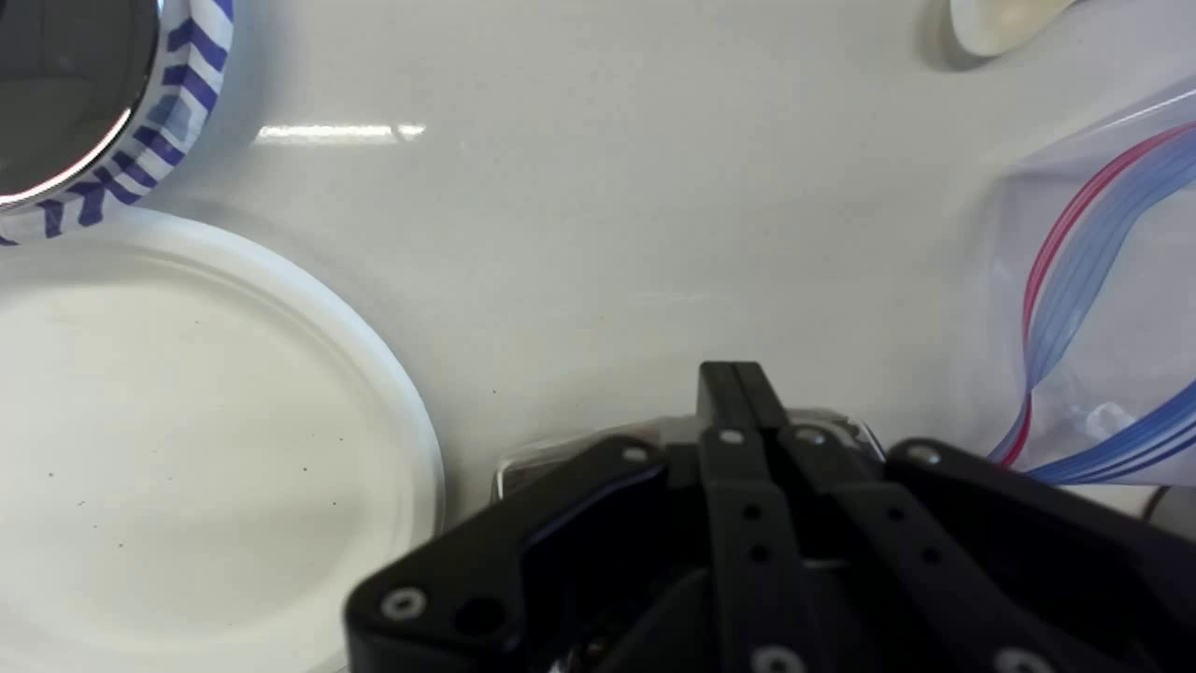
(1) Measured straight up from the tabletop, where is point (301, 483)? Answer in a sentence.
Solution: Its height is 0 mm.
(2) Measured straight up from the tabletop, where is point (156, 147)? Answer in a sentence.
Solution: Its height is 41 mm.
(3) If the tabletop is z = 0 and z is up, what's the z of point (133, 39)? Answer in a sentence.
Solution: It's 51 mm up.
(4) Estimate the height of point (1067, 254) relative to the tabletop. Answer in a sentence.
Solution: It's 50 mm up.
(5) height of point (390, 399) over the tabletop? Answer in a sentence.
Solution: Its height is 20 mm.
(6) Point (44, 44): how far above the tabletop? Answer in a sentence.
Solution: Its height is 51 mm.
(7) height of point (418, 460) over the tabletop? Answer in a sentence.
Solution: Its height is 20 mm.
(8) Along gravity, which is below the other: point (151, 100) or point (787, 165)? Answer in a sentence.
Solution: It's point (787, 165).
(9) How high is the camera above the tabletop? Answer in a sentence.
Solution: The camera is at 262 mm.
